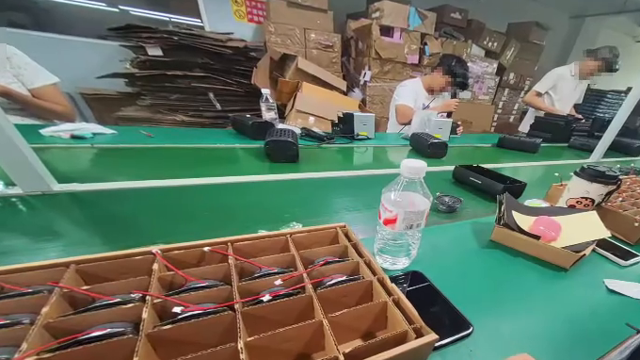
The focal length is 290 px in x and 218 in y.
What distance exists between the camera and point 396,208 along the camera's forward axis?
37.1cm

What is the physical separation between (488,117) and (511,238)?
4.500 meters

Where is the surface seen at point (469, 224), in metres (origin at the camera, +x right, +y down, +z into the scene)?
(0.310, 0.118, 0.566)

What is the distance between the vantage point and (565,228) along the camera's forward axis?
45.1 cm

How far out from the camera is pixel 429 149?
44.40 inches

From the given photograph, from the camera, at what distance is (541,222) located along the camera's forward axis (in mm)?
469

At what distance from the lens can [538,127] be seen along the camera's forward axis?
1.723m

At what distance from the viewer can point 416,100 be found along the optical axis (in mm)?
1876

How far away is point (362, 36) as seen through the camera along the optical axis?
3690 mm

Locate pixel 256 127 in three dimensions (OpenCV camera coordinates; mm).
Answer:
(-214, -244, 1313)

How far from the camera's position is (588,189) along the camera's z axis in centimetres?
49.1

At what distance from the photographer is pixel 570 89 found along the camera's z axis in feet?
6.151

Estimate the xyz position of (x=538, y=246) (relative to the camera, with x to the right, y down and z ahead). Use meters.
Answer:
(0.373, 0.143, 0.415)
